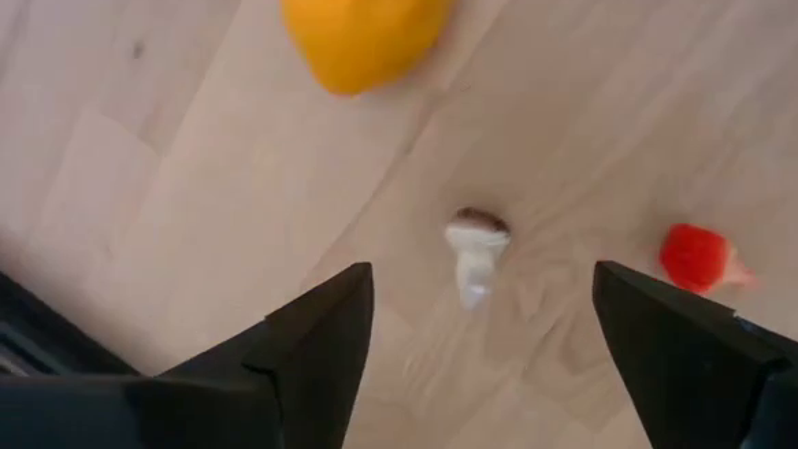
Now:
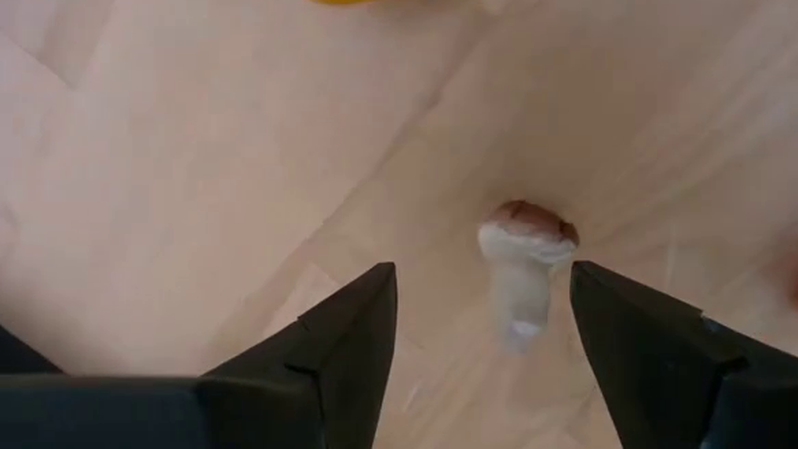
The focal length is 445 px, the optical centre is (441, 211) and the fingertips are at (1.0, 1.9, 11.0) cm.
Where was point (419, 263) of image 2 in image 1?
[407, 258]
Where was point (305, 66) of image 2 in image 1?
[323, 132]
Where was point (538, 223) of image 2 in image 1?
[479, 220]
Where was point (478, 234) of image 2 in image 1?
[445, 232]
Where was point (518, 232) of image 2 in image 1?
[467, 227]
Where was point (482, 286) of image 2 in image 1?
[451, 270]
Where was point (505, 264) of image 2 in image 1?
[463, 250]
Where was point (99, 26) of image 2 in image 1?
[184, 112]
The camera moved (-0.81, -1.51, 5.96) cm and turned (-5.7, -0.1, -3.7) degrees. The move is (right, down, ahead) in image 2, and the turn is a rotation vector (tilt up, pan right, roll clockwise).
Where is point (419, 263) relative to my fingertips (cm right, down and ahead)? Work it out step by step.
Same point in image 1: (407, 258)
Lens distortion: small
With the camera's turn undone = (407, 258) rotated by (5.7, 0.1, 3.7) degrees = (406, 211)
Shift in y = 211 - 263 = -52 px
Pixels from centre = 211 - 211 = 0 px
Depth = (focal length * move down - pixels from centre * move ahead) / shift = (445 * (-1.51) - 0 * 5.96) / (-52) = (-671.95 - 0) / (-52) = -671.95 / (-52) = 12.9 cm
Right of the camera = (x - centre x) * depth / focal length = (419 - 441) * 12.9 / 445 = -0.6 cm
Down from the camera = (y - centre y) * depth / focal length = (263 - 211) * 12.9 / 445 = 1.5 cm
From the fingertips = (right, down, depth) - fingertips = (-0.6, 1.5, 12.9) - (1.0, 1.9, 11.0) = (-1.6, -0.4, 1.9) cm
Would the fingertips close on that exact spot? no
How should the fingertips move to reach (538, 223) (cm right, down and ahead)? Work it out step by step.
Same point in image 1: (479, 220)
Lens distortion: small
With the camera's turn undone = (479, 220) rotated by (5.7, 0.1, 3.7) degrees = (481, 178)
Shift in x = 481 - 538 = -57 px
Pixels from centre = 481 - 441 = 40 px
Depth = (focal length * move right - pixels from centre * move ahead) / shift = (445 * (-0.81) - 40 * 5.96) / (-57) = (-360.45 - 238.4) / (-57) = -598.85 / (-57) = 10.5 cm
Right of the camera = (x - centre x) * depth / focal length = (538 - 441) * 10.5 / 445 = 2.3 cm
Down from the camera = (y - centre y) * depth / focal length = (223 - 211) * 10.5 / 445 = 0.3 cm
From the fingertips = (right, down, depth) - fingertips = (2.3, 0.3, 10.5) - (1.0, 1.9, 11.0) = (1.3, -1.6, -0.5) cm
Would the fingertips close on that exact spot? maybe
